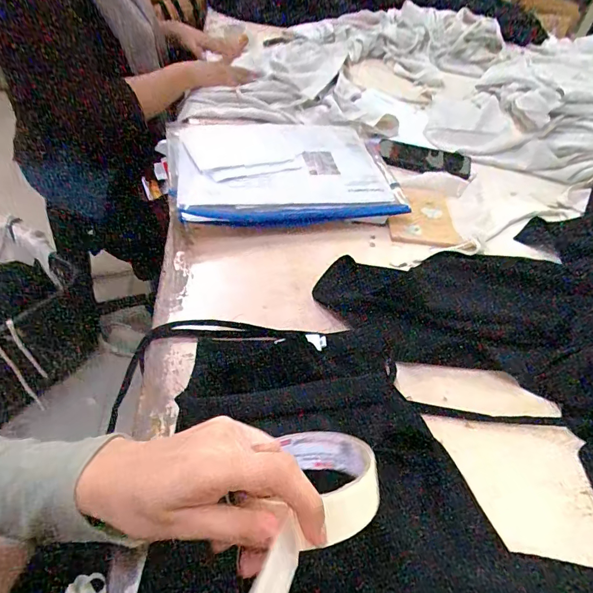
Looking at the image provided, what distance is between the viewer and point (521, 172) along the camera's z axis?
0.692m

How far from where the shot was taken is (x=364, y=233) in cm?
55.3

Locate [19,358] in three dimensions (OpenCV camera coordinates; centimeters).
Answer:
(-62.7, 14.0, 92.4)

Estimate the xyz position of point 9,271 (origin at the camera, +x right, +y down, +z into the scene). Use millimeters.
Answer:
(-762, -65, 1085)

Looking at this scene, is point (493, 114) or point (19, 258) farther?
point (19, 258)

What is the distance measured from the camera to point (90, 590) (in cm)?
28.0

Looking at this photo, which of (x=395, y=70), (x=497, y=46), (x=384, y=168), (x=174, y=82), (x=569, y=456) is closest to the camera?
(x=569, y=456)

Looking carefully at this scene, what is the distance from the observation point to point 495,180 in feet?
2.157

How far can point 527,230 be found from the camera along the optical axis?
0.594 metres

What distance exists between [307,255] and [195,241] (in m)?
0.143

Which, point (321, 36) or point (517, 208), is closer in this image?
point (517, 208)

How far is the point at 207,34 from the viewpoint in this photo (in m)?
0.896

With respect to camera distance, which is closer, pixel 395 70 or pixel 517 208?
pixel 517 208

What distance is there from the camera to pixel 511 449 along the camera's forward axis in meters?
0.372

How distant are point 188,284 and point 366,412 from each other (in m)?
0.247

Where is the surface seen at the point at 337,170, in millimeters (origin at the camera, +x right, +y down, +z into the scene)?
(58, -179, 581)

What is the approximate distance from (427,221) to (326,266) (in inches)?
7.07

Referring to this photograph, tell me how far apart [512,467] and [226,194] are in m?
0.450

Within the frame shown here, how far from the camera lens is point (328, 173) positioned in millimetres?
582

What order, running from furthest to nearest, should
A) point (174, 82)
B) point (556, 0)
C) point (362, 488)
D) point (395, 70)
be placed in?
point (556, 0)
point (395, 70)
point (174, 82)
point (362, 488)

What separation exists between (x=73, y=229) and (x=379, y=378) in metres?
0.989

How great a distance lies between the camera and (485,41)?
1017 millimetres

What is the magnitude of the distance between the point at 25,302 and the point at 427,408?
1.145 metres
